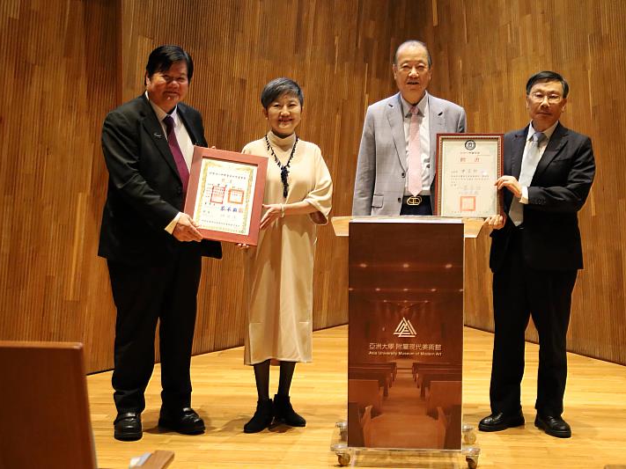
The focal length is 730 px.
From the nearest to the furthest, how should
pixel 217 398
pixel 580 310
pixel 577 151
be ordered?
pixel 577 151 < pixel 217 398 < pixel 580 310

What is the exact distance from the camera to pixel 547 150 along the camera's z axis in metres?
3.01

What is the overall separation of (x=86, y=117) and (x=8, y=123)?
0.44m

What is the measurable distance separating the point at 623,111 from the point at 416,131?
1908 millimetres

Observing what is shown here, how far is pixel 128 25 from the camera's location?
157 inches

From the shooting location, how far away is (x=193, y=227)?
9.10 feet

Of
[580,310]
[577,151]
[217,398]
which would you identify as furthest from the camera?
[580,310]

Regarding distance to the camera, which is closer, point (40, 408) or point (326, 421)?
point (40, 408)

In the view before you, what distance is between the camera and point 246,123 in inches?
189

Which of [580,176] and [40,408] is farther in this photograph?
[580,176]

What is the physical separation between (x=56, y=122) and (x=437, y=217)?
2.17 m

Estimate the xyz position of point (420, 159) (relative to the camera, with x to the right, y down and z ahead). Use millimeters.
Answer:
(450, -314, 3062)

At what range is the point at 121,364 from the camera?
115 inches

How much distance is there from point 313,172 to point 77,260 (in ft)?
4.96

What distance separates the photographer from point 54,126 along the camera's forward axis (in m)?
3.71

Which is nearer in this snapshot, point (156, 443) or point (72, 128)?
point (156, 443)

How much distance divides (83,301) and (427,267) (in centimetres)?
213

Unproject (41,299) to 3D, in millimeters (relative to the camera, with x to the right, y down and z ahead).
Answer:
(-1367, 328, 3700)

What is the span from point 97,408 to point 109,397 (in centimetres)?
18

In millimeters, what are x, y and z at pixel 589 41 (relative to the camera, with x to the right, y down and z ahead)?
(1743, -1215, 4592)

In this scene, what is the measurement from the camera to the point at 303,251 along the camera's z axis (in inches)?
120

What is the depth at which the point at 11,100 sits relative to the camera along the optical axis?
11.6 feet

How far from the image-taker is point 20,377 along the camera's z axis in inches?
41.9
